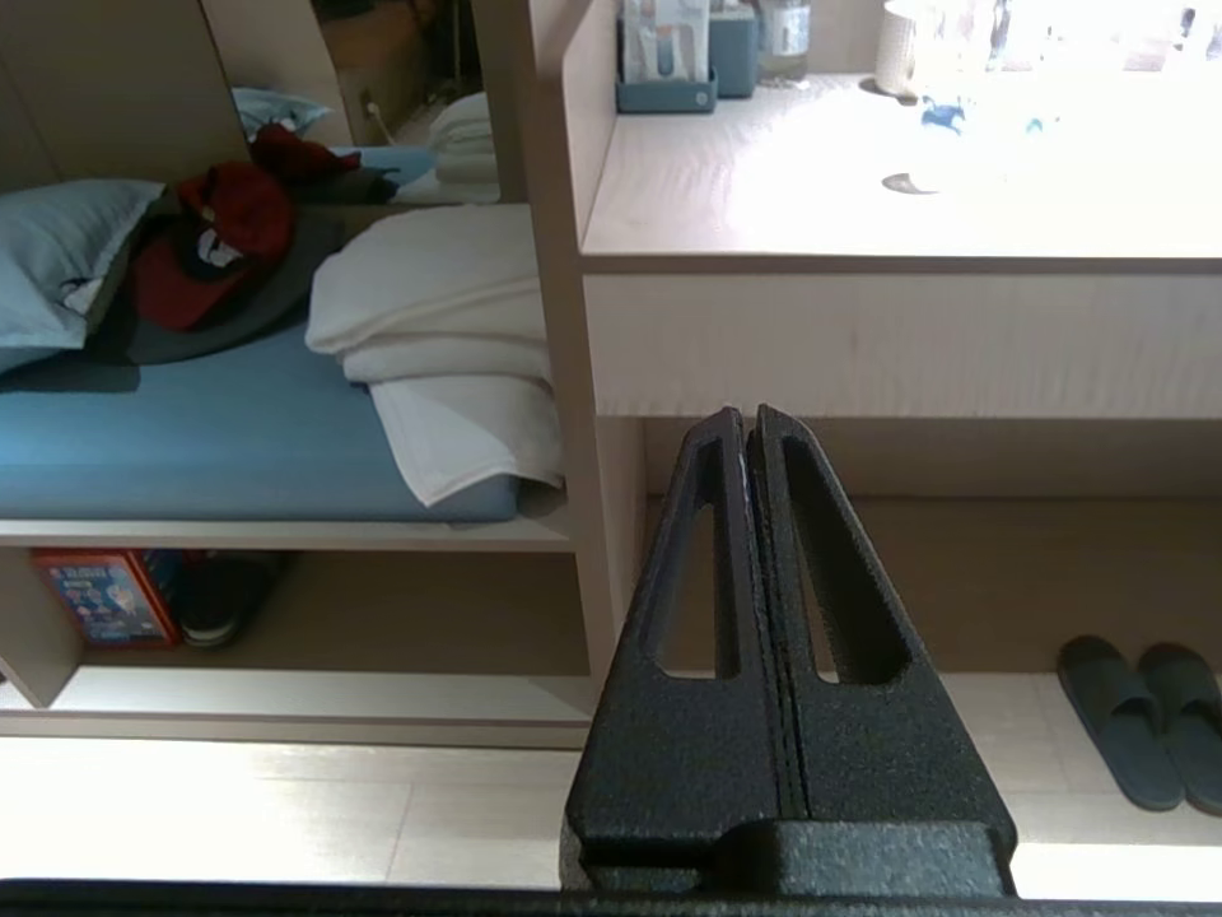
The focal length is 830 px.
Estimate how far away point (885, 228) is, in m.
0.699
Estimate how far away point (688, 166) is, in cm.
82.7
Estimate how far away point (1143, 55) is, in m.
1.030
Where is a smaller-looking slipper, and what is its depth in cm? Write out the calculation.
Location: (1109, 696)
Endpoints: (1094, 740), (1157, 704)
Apparent size = sqrt((1157 - 1094)^2 + (740 - 704)^2) = 73 px
Real size: about 10.2 cm
Distance = focal length * real size / apparent size = 830 * 10.2 / 73 = 116.0 cm
